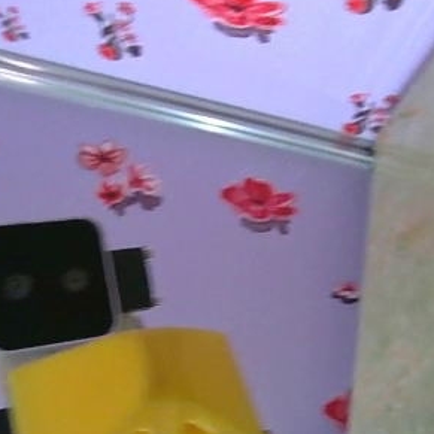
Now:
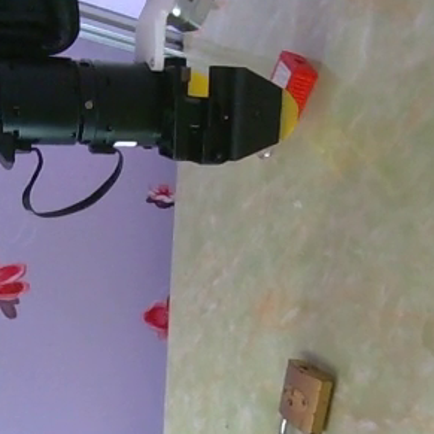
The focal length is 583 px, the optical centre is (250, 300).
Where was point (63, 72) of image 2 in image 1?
moved
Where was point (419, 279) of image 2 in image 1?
out of view
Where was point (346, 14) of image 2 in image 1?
out of view
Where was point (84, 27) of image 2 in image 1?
[283, 139]
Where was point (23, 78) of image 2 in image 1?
moved
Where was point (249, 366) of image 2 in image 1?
out of view
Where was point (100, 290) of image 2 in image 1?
[284, 379]
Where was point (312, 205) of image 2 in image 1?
out of view
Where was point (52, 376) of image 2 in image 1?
out of view
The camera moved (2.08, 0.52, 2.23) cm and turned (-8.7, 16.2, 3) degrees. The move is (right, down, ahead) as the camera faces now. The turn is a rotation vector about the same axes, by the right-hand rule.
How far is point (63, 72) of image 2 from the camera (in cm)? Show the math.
In image 1: it moved, so can't triangulate
Estimated depth ~ 35.9 cm
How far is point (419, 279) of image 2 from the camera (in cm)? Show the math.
In image 1: out of view, so can't triangulate
Estimated depth ~ 32.6 cm
